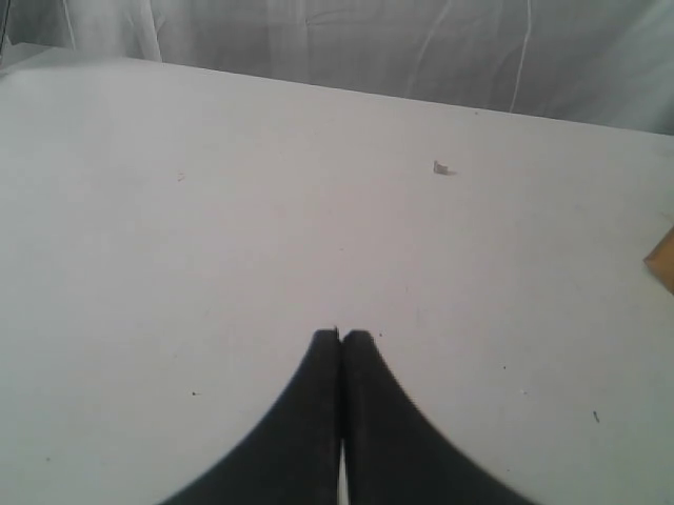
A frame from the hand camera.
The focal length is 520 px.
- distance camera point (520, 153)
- 58.6 cm
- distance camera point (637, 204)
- 51.0 cm
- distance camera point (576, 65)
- 69.2 cm
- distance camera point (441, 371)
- 31.2 cm
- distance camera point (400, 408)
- 8.3 cm
